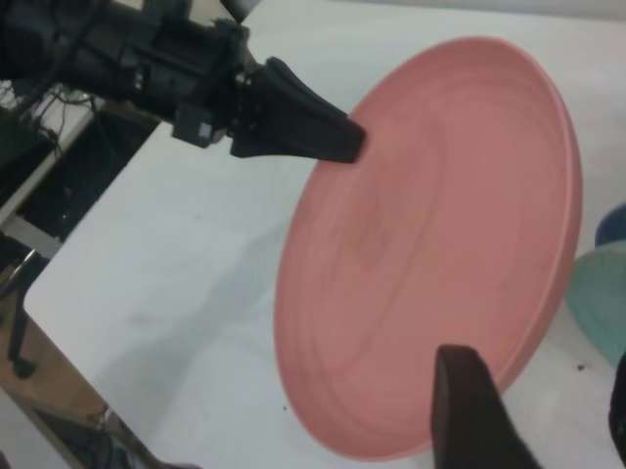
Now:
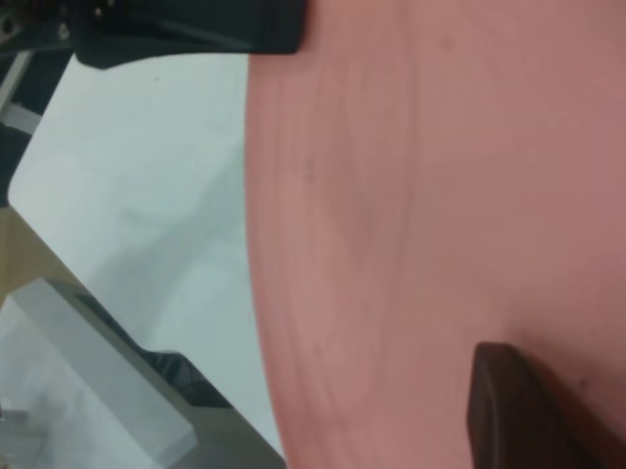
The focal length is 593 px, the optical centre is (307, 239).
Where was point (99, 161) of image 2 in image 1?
[129, 283]
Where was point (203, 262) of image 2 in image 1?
[230, 384]
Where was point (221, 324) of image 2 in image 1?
[245, 444]
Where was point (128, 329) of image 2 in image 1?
[146, 443]
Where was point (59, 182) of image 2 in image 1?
[84, 298]
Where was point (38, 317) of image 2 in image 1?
out of view
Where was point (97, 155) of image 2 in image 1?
[128, 278]
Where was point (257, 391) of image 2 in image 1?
out of view
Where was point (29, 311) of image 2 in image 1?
out of view
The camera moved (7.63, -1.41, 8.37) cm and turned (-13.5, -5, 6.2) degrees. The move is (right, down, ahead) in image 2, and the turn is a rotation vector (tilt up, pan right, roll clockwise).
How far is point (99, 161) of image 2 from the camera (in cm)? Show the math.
Same point in image 1: (129, 283)
Lens distortion: small
With the camera's turn undone = (129, 283) rotated by (13.5, 5, -6.2) degrees = (181, 159)
Disparity in x = 181 - 99 = 82 px
Pixels from centre = 181 - 307 = -126 px
Depth = (focal length * move right - pixels from centre * move ahead) / disparity = (593 * 7.63 - (-126) * 8.37) / 82 = (4524.59 - (-1054.62)) / 82 = 5579.21 / 82 = 68.0 cm
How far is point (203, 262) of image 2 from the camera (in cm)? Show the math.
Same point in image 1: (230, 384)
Lens distortion: small
With the camera's turn undone = (230, 384) rotated by (13.5, 5, -6.2) degrees = (292, 246)
Disparity in x = 292 - 203 = 89 px
Pixels from centre = 292 - 307 = -15 px
Depth = (focal length * move right - pixels from centre * move ahead) / disparity = (593 * 7.63 - (-15) * 8.37) / 89 = (4524.59 - (-125.55)) / 89 = 4650.14 / 89 = 52.2 cm
